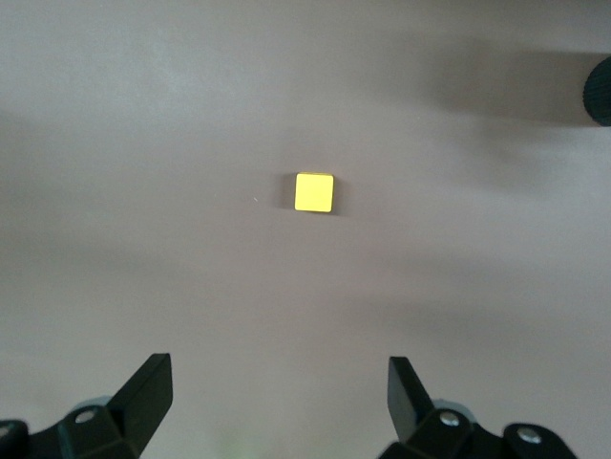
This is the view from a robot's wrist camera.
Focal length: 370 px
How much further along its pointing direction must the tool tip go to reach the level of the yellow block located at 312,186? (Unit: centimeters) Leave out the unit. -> 35.0
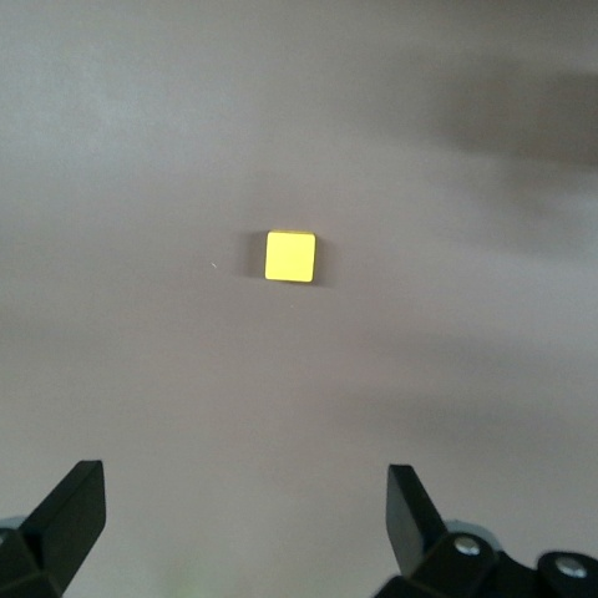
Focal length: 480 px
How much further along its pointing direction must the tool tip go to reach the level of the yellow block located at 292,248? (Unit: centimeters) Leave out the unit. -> 36.2
